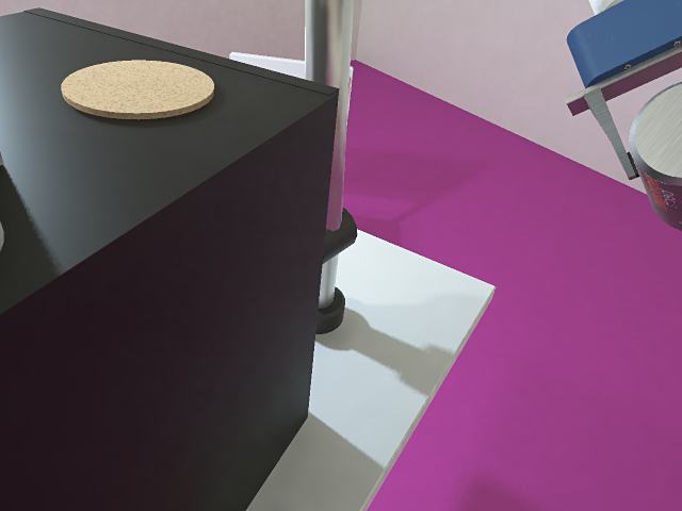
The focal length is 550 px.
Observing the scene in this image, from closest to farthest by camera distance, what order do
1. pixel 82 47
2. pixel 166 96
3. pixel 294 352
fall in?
pixel 166 96
pixel 82 47
pixel 294 352

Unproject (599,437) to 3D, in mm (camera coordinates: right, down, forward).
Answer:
(836, 588, 1773)

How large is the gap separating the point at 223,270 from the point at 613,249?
2.725 m

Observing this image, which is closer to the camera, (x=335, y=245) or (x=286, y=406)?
(x=286, y=406)

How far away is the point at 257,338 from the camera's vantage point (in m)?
0.412

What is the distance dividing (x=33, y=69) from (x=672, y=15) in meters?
0.458

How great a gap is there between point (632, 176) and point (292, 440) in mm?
420

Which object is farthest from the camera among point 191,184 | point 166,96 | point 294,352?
point 294,352

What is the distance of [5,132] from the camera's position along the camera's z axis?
0.301 m

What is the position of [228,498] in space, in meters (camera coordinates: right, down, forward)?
(-0.097, 0.211, 0.474)

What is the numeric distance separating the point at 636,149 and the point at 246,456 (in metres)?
0.388

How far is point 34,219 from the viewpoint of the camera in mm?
240

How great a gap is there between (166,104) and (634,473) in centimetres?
183.8

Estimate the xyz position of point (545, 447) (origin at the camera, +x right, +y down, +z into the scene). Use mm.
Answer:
(641, 604, 1720)

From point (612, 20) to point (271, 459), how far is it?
494 millimetres

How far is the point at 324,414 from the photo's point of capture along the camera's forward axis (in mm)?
628

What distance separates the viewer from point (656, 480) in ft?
5.459

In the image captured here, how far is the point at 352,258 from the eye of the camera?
2.856 ft

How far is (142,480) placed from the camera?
1.070ft

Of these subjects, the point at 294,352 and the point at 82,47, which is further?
the point at 294,352

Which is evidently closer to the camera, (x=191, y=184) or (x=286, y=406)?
(x=191, y=184)

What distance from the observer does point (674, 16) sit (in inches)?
15.77

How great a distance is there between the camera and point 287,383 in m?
0.514
